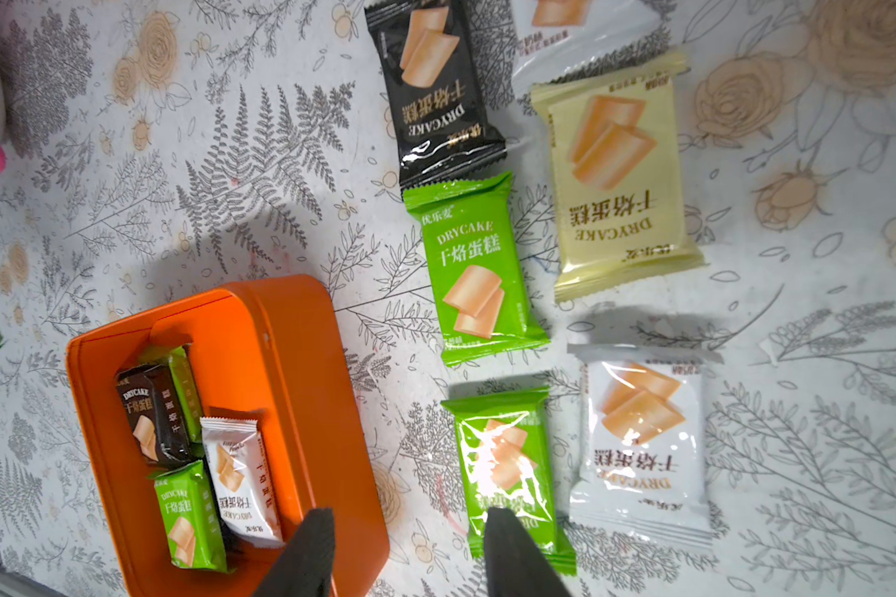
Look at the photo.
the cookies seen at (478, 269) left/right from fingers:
Right: 0.03 m
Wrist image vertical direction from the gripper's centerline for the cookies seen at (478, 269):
Up
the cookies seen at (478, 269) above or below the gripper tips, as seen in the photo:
Above
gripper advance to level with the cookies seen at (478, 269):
0.10 m
